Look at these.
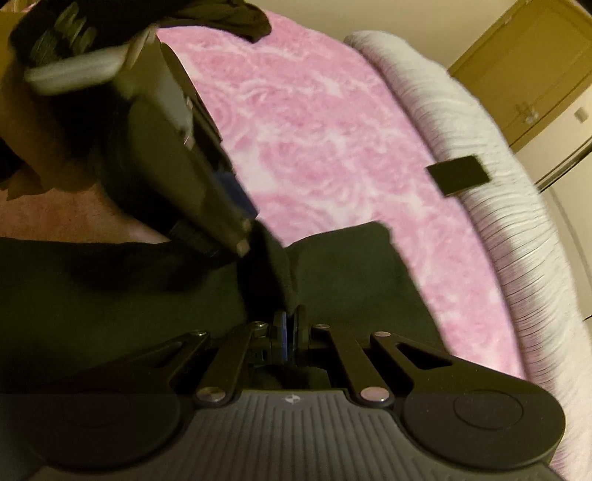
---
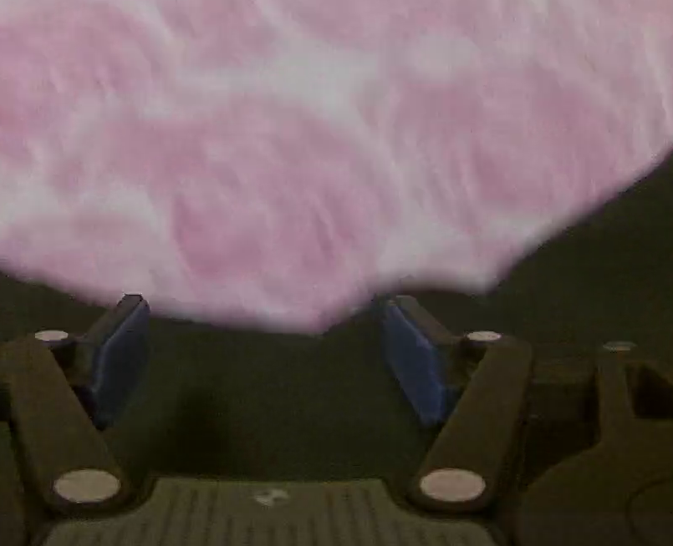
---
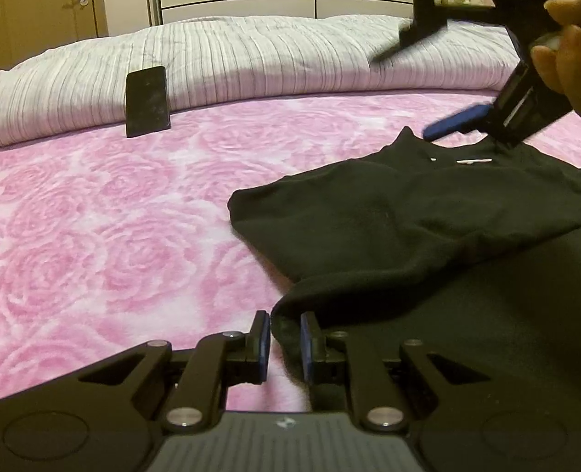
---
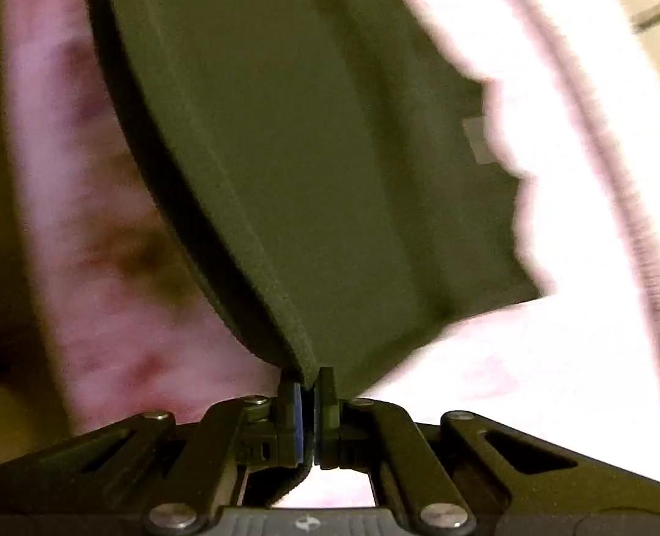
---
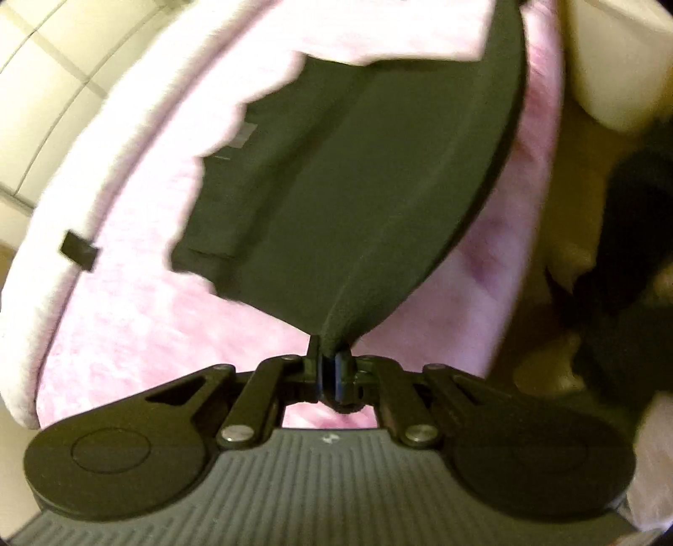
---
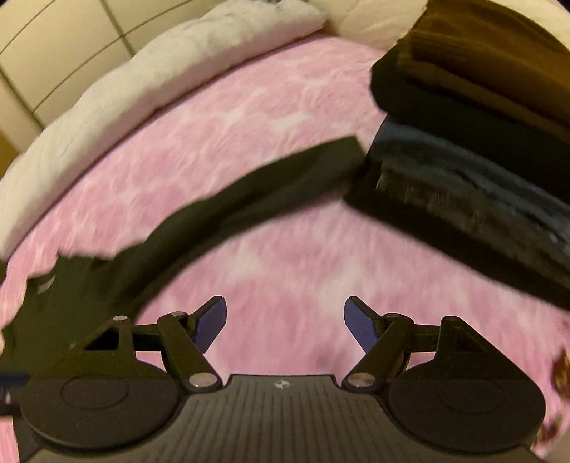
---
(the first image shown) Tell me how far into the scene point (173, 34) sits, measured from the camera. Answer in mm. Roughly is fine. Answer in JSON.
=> {"value_mm": 305}
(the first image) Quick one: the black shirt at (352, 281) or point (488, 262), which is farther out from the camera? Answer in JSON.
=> {"value": "point (488, 262)"}
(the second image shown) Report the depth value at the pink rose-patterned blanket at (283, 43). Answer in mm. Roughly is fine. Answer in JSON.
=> {"value_mm": 303}
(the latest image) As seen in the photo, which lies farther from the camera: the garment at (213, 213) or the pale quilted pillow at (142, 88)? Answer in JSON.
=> {"value": "pale quilted pillow"}
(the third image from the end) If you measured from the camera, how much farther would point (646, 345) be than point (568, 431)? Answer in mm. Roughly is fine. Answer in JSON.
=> {"value_mm": 222}
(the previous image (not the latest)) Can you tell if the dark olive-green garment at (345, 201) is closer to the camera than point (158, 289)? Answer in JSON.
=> {"value": true}
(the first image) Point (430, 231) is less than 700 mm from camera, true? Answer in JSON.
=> {"value": true}
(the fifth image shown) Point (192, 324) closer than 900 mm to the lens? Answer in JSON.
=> {"value": true}
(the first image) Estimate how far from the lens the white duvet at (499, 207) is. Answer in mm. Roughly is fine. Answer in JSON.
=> {"value_mm": 452}
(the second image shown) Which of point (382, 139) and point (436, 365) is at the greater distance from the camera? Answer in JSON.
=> {"value": "point (382, 139)"}
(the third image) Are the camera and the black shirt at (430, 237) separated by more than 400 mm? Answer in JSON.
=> {"value": false}
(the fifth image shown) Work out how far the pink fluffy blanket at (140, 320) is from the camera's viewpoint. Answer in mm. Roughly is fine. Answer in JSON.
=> {"value_mm": 508}
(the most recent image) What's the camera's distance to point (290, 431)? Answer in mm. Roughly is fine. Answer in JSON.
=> {"value_mm": 41}
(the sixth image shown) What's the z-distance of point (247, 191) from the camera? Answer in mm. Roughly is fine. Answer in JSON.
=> {"value_mm": 348}
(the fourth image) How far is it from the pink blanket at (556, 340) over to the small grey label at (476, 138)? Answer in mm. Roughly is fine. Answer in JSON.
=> {"value_mm": 306}
